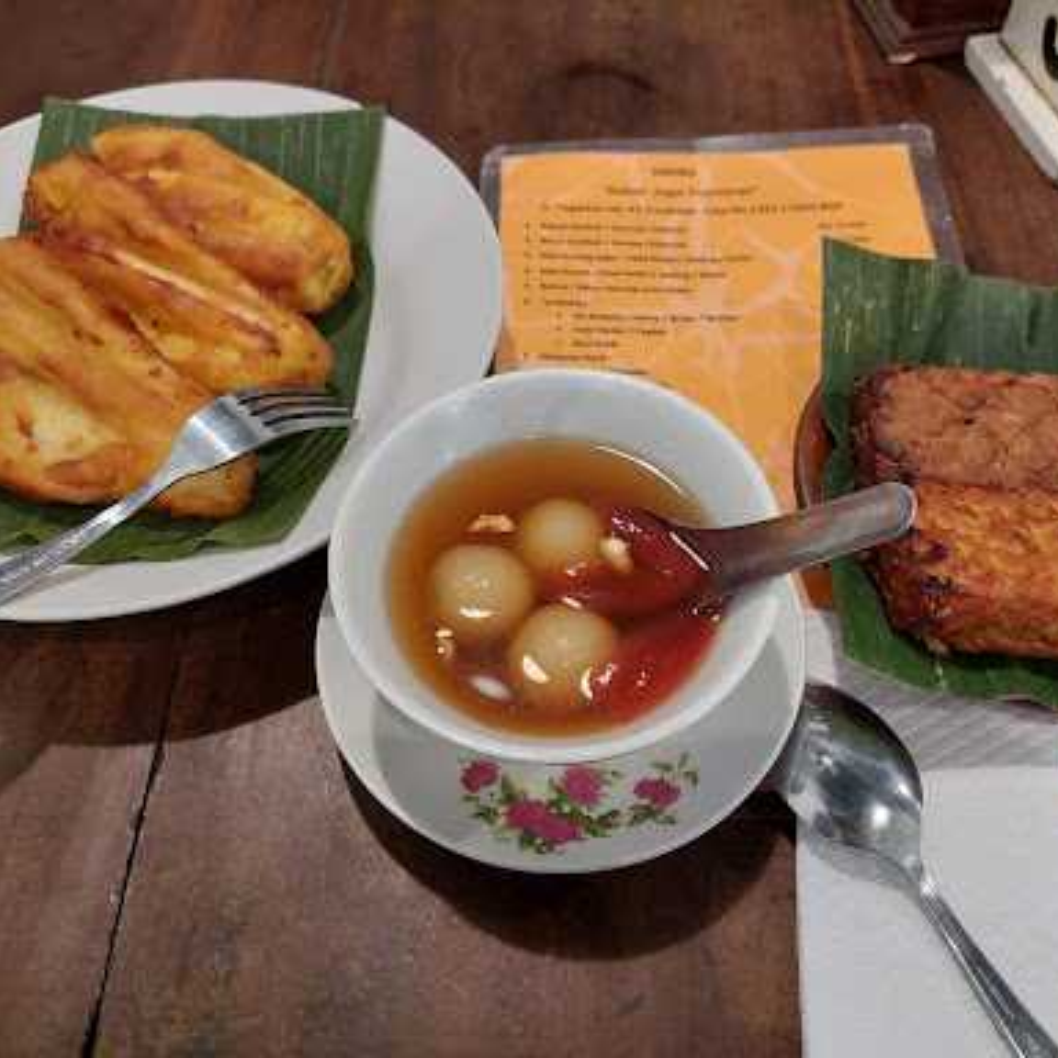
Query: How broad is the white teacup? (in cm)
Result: 11.4cm.
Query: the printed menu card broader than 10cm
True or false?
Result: True.
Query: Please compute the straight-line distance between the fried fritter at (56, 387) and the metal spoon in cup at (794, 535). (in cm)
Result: 23.0cm.
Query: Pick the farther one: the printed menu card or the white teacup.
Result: The printed menu card.
